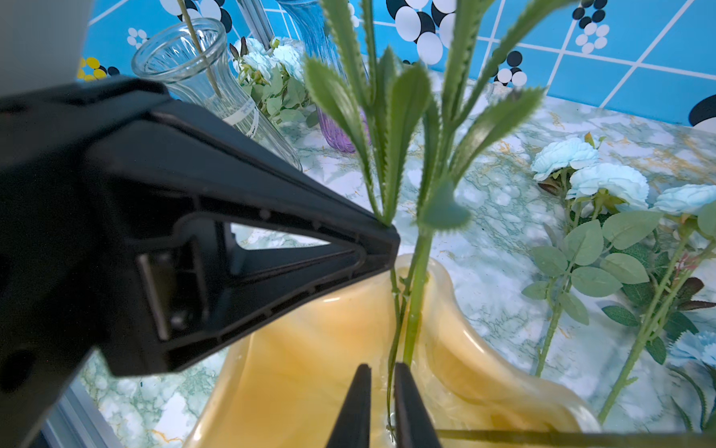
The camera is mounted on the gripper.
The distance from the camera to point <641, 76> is 35.5 cm.
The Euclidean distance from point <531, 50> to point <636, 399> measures 45.2 cm.
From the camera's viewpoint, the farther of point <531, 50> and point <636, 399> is point <531, 50>.
